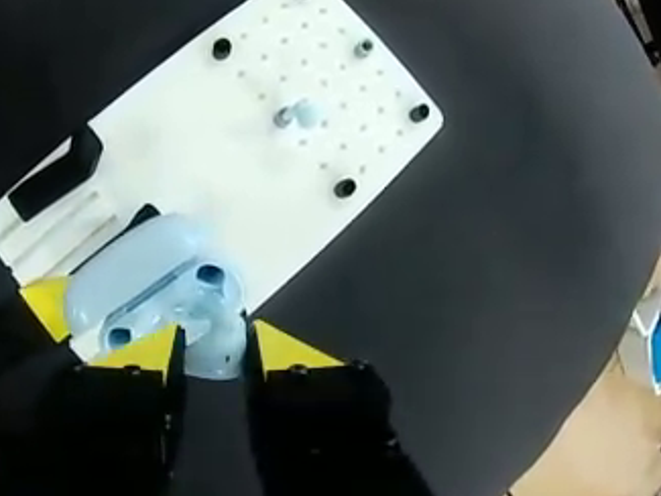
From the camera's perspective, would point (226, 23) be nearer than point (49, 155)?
No

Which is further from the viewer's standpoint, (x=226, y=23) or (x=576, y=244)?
(x=576, y=244)

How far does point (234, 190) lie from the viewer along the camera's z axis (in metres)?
0.26

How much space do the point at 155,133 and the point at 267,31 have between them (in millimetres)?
104

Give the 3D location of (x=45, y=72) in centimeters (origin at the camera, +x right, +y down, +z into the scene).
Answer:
(-18.5, -11.3, 22.1)

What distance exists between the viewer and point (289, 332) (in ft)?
0.91

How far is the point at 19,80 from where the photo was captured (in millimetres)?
215

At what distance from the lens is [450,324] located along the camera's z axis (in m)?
0.32

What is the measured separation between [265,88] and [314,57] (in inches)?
1.68

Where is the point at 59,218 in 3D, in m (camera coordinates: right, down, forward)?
(-0.163, -0.014, 0.225)

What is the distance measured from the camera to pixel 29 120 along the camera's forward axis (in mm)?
219

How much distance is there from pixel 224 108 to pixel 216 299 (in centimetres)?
17.9

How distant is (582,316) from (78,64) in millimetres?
486

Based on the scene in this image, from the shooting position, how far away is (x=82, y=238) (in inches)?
9.06

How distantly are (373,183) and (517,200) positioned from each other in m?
0.14

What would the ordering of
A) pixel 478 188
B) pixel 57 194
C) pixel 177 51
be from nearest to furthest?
pixel 57 194, pixel 177 51, pixel 478 188

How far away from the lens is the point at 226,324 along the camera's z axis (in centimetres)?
11.4

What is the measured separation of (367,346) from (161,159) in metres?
0.19

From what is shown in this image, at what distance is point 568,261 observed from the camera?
14.34 inches

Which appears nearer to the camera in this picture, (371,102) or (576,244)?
(371,102)

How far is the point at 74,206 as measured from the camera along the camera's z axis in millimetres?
228

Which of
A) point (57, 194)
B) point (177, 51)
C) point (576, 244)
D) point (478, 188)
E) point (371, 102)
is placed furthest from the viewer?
point (576, 244)

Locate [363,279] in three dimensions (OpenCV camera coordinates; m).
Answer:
(0.022, 0.022, 0.294)
